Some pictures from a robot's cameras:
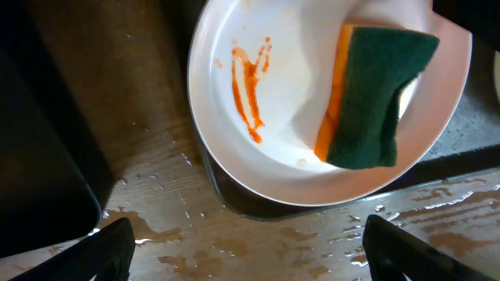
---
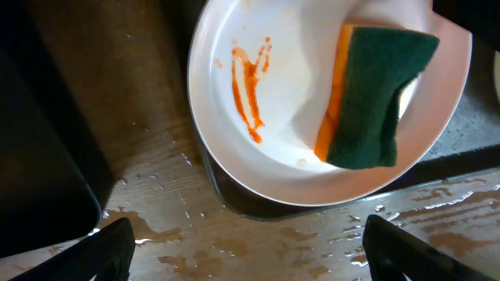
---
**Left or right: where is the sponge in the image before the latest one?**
right

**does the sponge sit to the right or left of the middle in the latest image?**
right

